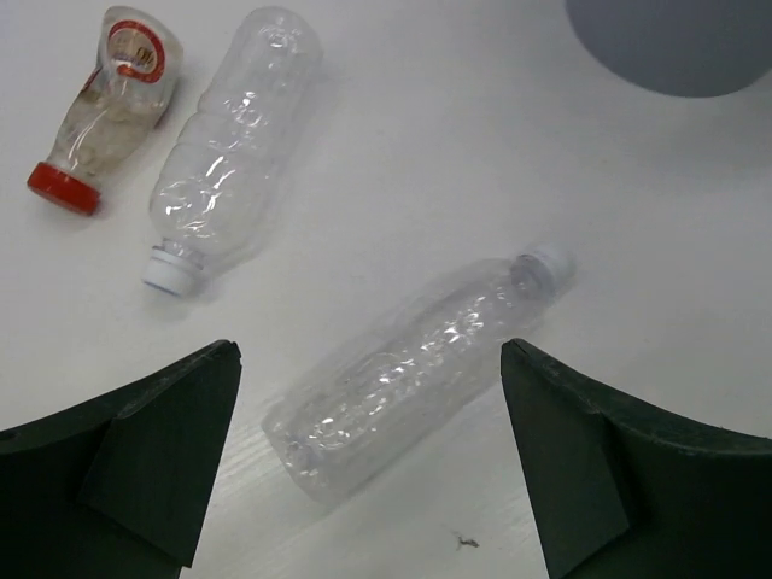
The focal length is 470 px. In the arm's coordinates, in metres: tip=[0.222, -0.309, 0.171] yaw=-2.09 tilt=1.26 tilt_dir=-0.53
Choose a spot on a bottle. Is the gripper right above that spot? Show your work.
Bottle: at (215, 181)
Spot straight below the gripper: (375, 413)
Error right in the picture ≈ -0.108 m
Error up in the picture ≈ 0.148 m
Picture right, in the arm's axes = (cos(yaw), sin(yaw)) = (cos(-2.09), sin(-2.09)) = (-0.496, -0.868)
Picture up, in the arm's axes = (-sin(yaw), cos(yaw)) = (0.868, -0.496)
Move = error right × picture right + error up × picture up = -0.108 × (-0.496, -0.868) + 0.148 × (0.868, -0.496) = (0.182, 0.020) m
Target = tip + move = (0.222, -0.309) + (0.182, 0.020) = (0.404, -0.289) m
Distance to move = √(0.182² + 0.020²) = 0.183 m
Lined up (within 0.02 m)? 0.183 ≥ 0.02, so no
